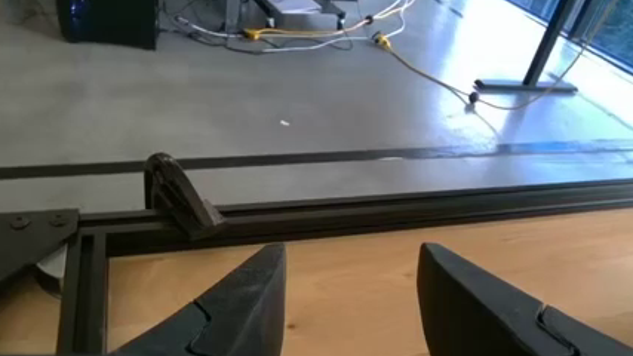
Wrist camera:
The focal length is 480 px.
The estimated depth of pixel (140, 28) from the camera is two hundred sixty-four centimetres.
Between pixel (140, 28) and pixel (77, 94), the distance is sixty-six centimetres.
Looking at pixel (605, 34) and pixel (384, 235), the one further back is pixel (605, 34).
